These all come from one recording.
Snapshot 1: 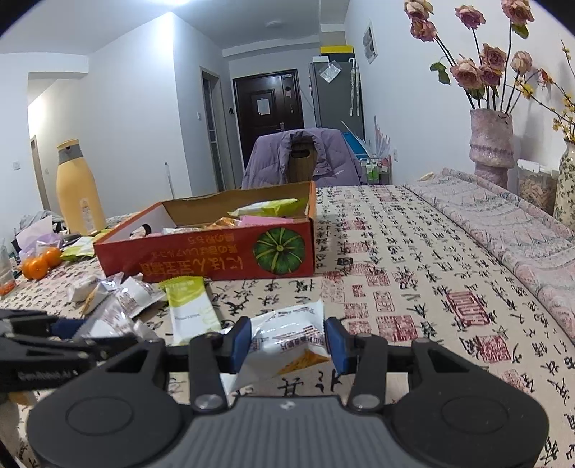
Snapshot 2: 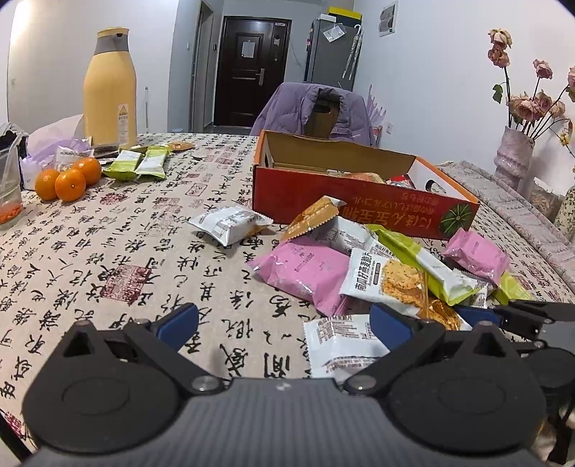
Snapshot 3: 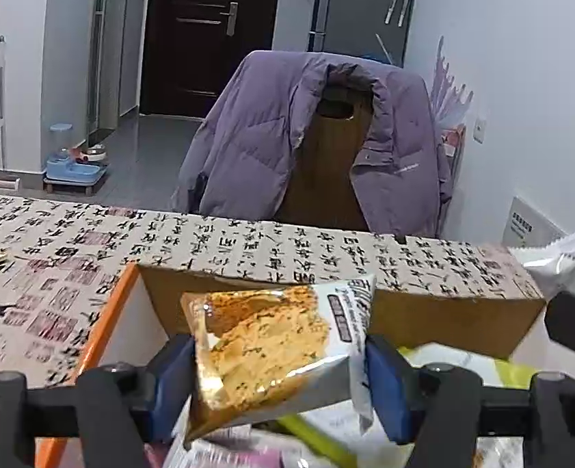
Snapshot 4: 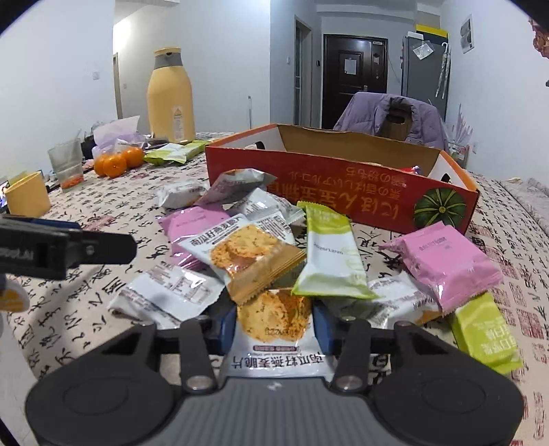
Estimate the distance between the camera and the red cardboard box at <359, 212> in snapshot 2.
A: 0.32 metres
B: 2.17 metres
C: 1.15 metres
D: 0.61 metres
A
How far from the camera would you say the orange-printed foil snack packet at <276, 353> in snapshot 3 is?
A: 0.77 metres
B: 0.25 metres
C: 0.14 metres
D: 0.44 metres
C
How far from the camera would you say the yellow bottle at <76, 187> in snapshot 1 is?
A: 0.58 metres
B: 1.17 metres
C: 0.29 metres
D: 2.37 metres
A
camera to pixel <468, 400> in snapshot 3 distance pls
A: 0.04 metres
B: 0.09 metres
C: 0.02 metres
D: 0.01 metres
B
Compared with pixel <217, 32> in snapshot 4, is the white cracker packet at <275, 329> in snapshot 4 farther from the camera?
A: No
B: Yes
A
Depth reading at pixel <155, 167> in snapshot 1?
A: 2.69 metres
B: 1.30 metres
A
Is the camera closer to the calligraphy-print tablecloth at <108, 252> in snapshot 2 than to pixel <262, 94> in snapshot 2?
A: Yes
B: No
A
